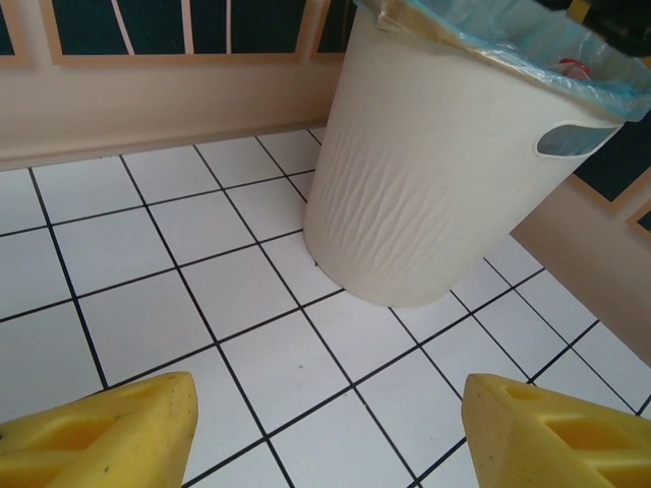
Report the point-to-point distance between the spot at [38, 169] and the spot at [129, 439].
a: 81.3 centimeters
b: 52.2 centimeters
b
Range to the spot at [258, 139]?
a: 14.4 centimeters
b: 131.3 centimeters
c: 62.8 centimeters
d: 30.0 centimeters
c
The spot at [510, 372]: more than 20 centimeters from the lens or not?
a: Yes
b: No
a
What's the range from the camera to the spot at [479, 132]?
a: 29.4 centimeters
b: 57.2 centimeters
a
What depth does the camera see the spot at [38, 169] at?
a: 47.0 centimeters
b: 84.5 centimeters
a
